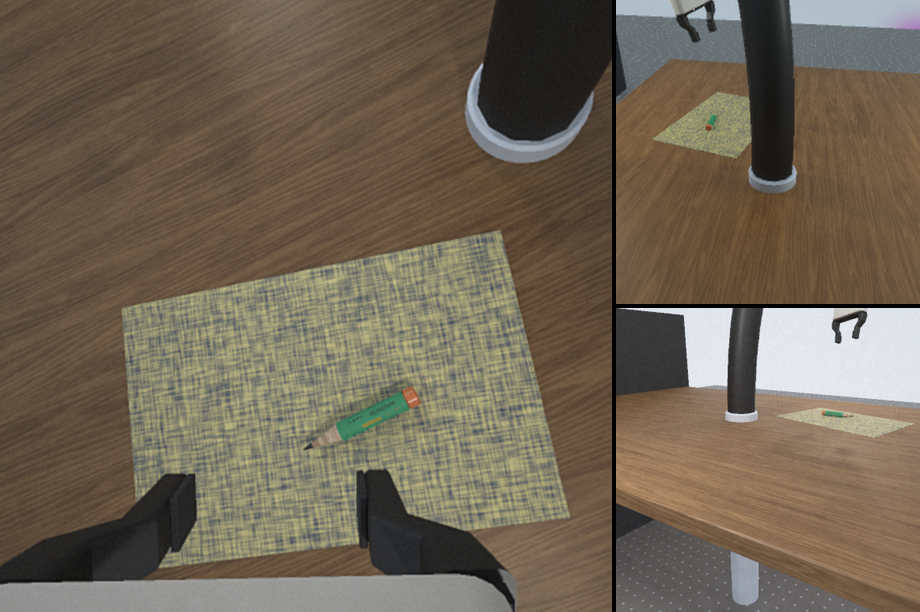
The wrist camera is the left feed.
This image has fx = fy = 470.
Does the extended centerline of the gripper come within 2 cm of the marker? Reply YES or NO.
NO.
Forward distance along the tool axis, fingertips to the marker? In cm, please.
18.4
